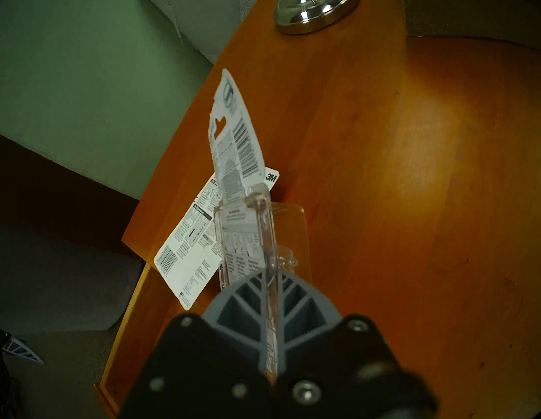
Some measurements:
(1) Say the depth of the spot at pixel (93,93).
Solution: about 57.7 centimeters
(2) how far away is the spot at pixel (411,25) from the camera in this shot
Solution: about 24.1 centimeters
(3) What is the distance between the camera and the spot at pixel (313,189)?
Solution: about 25.0 centimeters
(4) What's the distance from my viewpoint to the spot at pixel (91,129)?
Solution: about 59.6 centimeters
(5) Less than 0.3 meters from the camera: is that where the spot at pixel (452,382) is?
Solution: yes
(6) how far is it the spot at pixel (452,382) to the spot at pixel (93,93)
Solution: about 87.4 centimeters
